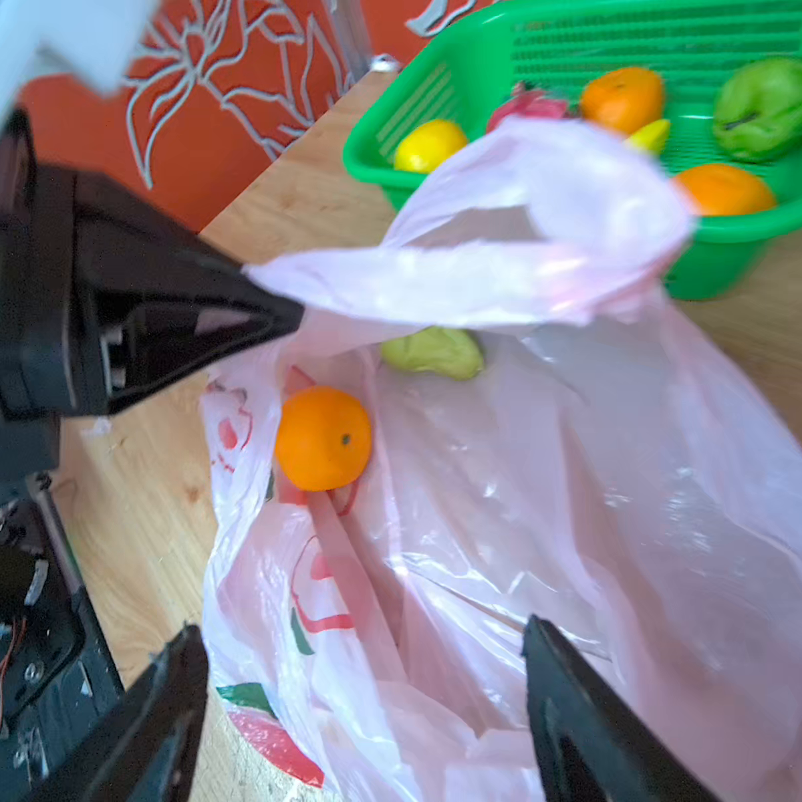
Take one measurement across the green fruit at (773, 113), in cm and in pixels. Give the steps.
Real span ≈ 6.8 cm
Edges: (744, 66), (794, 147)
Span in pixels = √((794 - 744)² + (147 - 66)²) = 95 px
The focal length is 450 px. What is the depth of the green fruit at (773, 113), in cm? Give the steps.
Distance = focal length × real span / span in pixels = 450 × 6.8 / 95 = 32.2 cm
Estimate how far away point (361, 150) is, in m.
0.43
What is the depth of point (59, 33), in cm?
7.9
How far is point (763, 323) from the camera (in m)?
0.30
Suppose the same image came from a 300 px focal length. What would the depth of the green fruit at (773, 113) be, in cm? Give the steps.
Distance = focal length × real span / span in pixels = 300 × 6.8 / 95 = 21.5 cm
